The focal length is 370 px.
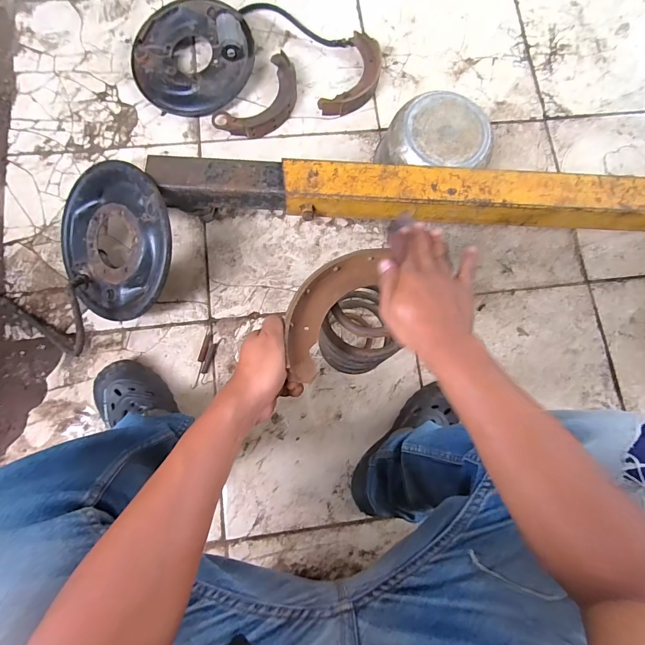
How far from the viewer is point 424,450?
0.506m

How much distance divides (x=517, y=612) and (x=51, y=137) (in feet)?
3.600

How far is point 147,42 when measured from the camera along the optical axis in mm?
796

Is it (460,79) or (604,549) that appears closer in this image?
(604,549)

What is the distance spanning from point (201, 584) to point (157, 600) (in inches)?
3.46

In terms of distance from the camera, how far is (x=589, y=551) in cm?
24.9

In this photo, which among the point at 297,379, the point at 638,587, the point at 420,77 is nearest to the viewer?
the point at 638,587

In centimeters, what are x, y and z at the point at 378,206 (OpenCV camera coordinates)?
(9.6, -19.9, 62.7)

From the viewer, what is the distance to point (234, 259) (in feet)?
2.467

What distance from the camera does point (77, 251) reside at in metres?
0.695

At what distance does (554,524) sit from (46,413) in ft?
2.603

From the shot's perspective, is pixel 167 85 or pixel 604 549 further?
pixel 167 85

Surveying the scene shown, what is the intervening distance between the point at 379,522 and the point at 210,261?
60.1 cm

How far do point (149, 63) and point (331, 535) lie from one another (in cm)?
103.4

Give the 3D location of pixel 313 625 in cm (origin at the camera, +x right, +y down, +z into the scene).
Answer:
(-0.8, 26.6, 32.0)

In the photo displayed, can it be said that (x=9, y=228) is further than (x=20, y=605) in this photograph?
Yes

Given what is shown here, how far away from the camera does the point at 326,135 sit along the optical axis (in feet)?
2.670

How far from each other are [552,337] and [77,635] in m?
0.844

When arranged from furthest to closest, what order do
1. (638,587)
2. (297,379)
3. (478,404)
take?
1. (297,379)
2. (478,404)
3. (638,587)

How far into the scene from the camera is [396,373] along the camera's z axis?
0.730 meters

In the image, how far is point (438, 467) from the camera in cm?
49.0

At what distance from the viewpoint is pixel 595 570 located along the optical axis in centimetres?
24.6

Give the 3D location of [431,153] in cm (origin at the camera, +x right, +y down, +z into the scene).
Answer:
(20.3, -31.6, 68.2)
